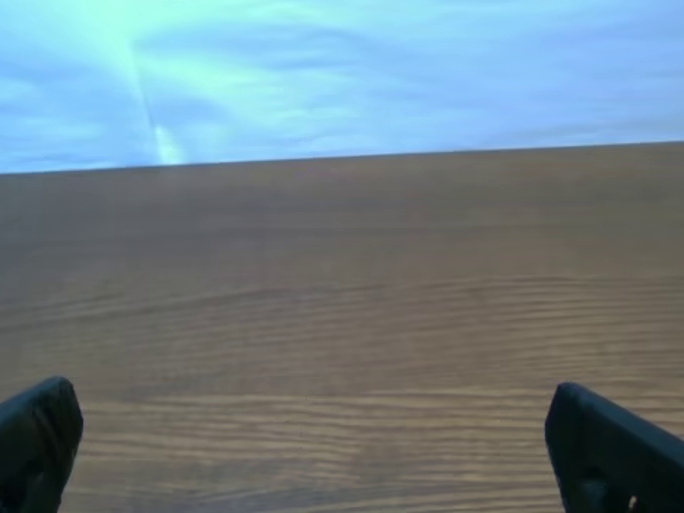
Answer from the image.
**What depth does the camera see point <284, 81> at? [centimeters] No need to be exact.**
59 centimeters

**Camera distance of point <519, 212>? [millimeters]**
553 millimeters

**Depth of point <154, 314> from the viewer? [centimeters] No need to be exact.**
44 centimeters

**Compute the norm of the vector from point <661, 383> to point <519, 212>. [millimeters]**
233 millimeters

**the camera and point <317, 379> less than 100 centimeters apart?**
yes

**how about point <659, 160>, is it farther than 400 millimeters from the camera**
yes

